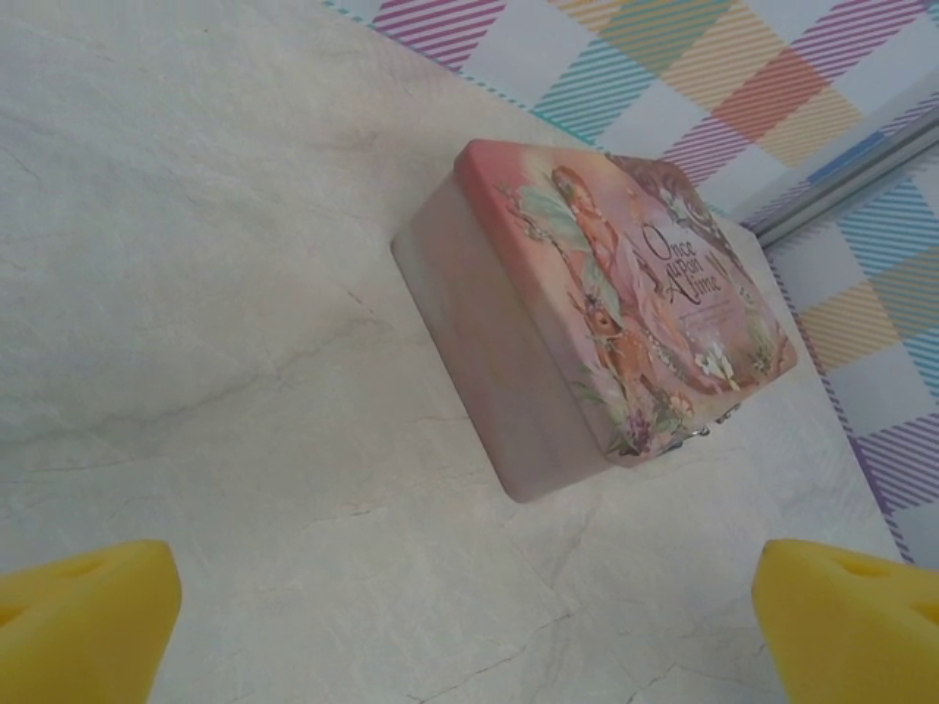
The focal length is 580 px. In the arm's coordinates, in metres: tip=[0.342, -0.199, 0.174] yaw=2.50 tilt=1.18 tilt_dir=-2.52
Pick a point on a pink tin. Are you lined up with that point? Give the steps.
Pink tin: pixel (602, 326)
Going straight down, the gripper lands at: (195, 674)
Gap right in the image ≈ 0.127 m
Gap up in the image ≈ 0.147 m
Image right, in the arm's axes = (cos(yaw), sin(yaw)) = (cos(2.50), sin(2.50)) = (-0.801, 0.598)
Image up, in the arm's axes = (-sin(yaw), cos(yaw)) = (-0.598, -0.801)
Move = gap right × image right + gap up × image up = 0.127 × (-0.801, 0.598) + 0.147 × (-0.598, -0.801) = (-0.190, -0.042) m
Target = tip + move = (0.342, -0.199) + (-0.190, -0.042) = (0.152, -0.241) m
Length of the move = √((-0.190)² + (-0.042)²) = 0.195 m
Lined up (within 0.02 m)? 0.195 ≥ 0.02, so no
